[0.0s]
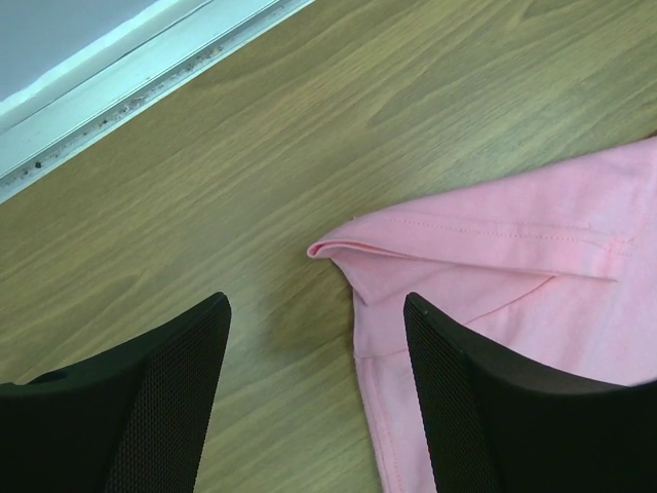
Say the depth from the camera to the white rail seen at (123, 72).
23.3 cm
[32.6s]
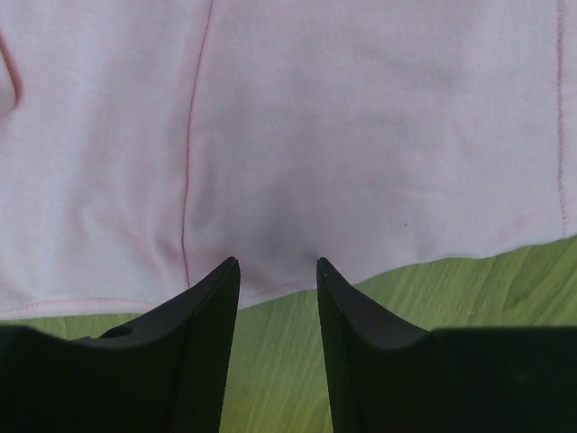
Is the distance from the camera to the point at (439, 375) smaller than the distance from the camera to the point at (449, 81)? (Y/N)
Y
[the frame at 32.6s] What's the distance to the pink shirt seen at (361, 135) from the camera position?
13.7 cm
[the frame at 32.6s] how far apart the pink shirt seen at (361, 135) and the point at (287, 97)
3.2 cm
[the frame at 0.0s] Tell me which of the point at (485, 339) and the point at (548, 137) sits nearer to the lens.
the point at (485, 339)
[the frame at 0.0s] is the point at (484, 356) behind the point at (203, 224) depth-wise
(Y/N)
N
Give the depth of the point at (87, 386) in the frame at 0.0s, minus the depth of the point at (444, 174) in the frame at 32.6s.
-7.7 cm
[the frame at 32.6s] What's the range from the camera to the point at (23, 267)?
17.0 cm
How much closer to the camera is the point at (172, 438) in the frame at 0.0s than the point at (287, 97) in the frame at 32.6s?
3.5 cm
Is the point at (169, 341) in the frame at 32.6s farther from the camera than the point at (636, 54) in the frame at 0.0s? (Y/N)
N
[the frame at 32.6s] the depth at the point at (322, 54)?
12.4 cm
